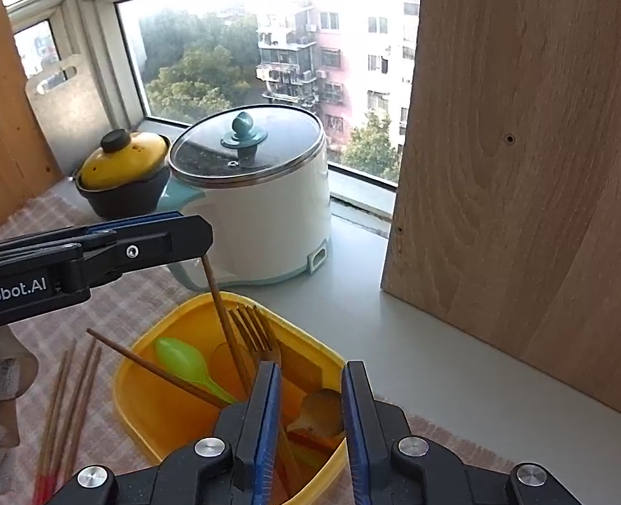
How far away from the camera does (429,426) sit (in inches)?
12.18

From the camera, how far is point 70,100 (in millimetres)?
640

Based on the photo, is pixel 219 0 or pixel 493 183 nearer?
pixel 493 183

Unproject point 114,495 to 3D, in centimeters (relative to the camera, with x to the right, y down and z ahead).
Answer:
(-4.0, 4.9, 6.1)

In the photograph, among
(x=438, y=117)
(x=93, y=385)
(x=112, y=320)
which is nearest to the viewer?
(x=438, y=117)

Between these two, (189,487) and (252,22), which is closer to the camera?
(189,487)

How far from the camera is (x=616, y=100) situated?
19.2cm

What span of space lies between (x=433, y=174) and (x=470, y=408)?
0.22 meters

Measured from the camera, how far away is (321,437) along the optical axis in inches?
9.46

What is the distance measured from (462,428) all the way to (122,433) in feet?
1.06

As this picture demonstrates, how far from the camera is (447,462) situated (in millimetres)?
69

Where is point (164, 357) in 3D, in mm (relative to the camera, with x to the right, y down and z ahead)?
(-97, 68, 238)

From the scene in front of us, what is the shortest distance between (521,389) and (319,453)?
0.21m

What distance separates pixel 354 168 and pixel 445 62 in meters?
0.29

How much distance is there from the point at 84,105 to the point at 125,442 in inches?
26.69

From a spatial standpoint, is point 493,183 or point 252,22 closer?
point 493,183

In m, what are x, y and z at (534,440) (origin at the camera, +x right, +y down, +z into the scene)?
(0.207, 0.171, 0.285)

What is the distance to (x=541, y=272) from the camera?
0.29m

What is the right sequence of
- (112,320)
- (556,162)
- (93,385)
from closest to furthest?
(556,162) → (93,385) → (112,320)

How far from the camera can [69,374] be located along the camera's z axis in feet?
1.20

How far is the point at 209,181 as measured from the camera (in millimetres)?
344

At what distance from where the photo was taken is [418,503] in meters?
0.06

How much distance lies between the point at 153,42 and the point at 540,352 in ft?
2.58
